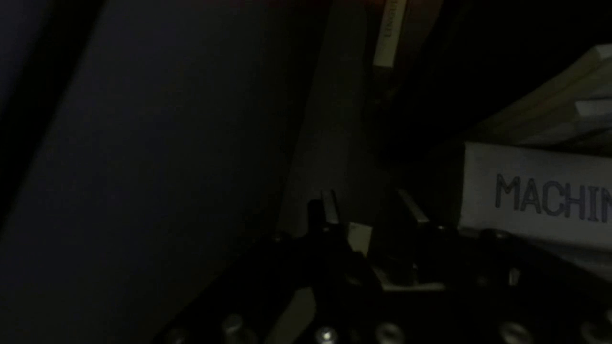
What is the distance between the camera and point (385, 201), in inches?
12.0 inches
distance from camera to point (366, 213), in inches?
12.0 inches
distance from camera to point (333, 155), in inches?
12.5 inches
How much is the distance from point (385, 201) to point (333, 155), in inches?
2.6 inches
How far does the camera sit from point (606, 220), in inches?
5.4 inches
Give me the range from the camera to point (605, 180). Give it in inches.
5.6 inches
